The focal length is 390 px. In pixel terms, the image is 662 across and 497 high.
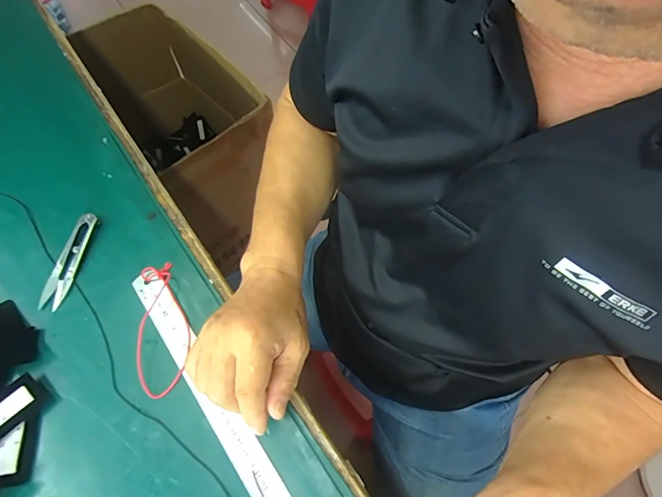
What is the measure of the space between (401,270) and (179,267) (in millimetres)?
231

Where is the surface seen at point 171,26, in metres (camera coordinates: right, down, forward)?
(-0.386, -0.537, 0.938)

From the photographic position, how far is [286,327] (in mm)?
318

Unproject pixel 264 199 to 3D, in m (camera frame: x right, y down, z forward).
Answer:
(-0.068, -0.051, 0.398)

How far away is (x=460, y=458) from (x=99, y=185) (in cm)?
55.9

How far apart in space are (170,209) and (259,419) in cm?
25.2

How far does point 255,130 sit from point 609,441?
0.741 m

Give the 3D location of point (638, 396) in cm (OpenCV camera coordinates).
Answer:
(24.8, 11.9, 31.3)

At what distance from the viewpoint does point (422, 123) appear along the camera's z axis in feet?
0.765

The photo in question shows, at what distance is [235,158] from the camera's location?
2.650ft

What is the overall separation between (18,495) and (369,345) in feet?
1.101

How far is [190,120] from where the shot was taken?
1198 millimetres

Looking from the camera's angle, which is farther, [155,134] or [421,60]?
[155,134]

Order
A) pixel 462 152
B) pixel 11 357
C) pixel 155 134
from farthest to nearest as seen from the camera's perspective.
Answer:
pixel 155 134
pixel 11 357
pixel 462 152

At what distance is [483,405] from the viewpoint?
50.3cm

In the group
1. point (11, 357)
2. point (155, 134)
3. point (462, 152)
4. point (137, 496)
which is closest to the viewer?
point (462, 152)

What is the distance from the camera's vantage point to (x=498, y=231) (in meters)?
0.232

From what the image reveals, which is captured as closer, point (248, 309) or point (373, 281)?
point (248, 309)

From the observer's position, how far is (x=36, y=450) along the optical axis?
326 millimetres

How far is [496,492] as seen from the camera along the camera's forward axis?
11.26 inches

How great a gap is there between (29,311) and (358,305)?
0.325 meters

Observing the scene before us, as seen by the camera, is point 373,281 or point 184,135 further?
point 184,135

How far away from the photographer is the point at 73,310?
1.240 feet
